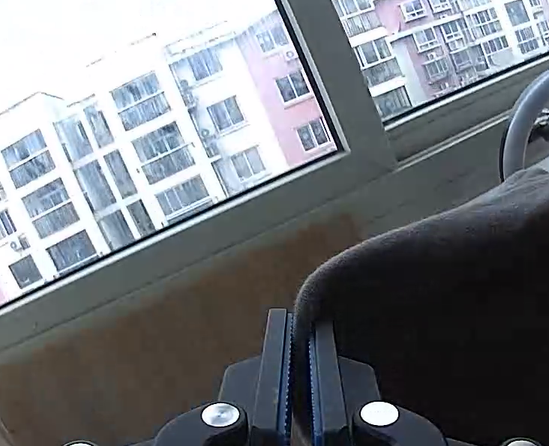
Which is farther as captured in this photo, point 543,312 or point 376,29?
point 376,29

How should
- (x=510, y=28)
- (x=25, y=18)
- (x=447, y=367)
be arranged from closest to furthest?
(x=447, y=367), (x=25, y=18), (x=510, y=28)

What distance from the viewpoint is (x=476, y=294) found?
0.132 m

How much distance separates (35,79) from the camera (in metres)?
0.517

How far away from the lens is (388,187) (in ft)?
1.927

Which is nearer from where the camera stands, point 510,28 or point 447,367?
point 447,367

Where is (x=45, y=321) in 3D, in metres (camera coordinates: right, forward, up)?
(-0.286, 0.519, -0.125)

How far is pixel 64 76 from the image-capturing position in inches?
20.67

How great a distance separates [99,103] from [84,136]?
0.046 metres

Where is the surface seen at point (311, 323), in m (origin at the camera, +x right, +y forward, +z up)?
(0.010, 0.119, -0.026)

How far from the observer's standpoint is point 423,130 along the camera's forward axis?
24.78 inches

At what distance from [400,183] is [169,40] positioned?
1.154 ft

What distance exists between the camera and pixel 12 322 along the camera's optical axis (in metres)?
0.510

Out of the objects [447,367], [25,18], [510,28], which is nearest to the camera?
[447,367]

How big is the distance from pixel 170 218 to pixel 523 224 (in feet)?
1.638

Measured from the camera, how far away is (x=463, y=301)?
13.2 centimetres

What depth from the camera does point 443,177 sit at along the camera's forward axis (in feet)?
1.973

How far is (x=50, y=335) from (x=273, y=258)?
0.962 feet

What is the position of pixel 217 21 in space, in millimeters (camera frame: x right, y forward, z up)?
(-76, 547, 255)

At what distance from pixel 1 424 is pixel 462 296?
1.963 ft

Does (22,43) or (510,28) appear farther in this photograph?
(510,28)

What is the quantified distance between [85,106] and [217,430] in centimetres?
54.6

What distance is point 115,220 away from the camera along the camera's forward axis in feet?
1.876
